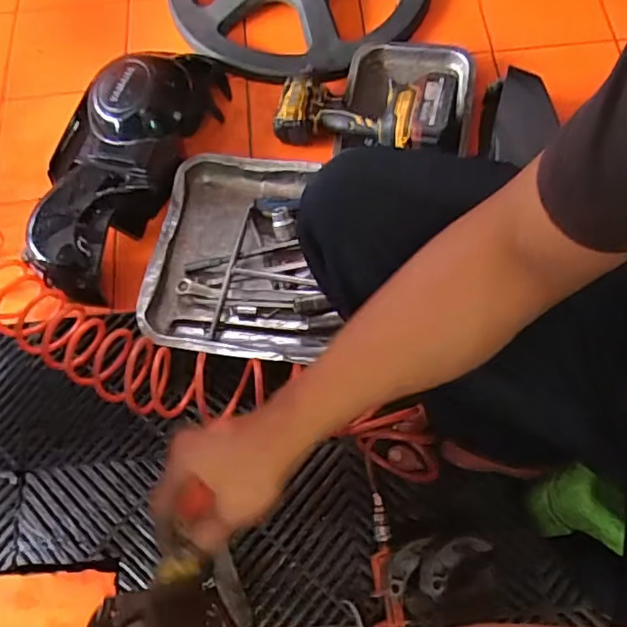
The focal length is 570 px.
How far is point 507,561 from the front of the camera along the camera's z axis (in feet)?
2.170

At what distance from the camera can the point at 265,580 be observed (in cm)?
65.5

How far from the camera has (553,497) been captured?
23.12 inches

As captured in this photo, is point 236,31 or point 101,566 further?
point 236,31

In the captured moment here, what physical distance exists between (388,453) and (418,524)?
0.093 meters

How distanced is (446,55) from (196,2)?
0.446 meters

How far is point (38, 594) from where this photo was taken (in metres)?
0.660

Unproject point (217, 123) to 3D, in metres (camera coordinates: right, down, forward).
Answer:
(-0.146, -0.289, 0.870)

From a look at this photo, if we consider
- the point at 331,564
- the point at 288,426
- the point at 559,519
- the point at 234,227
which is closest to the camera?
the point at 288,426

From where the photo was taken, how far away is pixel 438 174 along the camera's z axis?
466mm

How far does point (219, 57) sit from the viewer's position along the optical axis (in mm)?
946

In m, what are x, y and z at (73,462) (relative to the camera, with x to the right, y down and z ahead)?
(-0.296, 0.184, 0.709)

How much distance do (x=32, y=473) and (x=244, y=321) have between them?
32.1 cm

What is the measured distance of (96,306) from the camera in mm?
787

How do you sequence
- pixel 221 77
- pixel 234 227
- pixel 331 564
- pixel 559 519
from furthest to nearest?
pixel 221 77 → pixel 234 227 → pixel 331 564 → pixel 559 519

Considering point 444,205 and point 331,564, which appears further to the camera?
point 331,564

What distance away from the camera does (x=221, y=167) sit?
0.838 metres

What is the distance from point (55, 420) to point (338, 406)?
1.625 ft

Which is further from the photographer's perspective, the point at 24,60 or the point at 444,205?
the point at 24,60

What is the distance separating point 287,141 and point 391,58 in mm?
226

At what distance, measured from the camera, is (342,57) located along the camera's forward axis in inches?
37.05

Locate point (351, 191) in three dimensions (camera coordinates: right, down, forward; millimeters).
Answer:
(30, -97, 455)

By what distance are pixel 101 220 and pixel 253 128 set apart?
0.972 feet
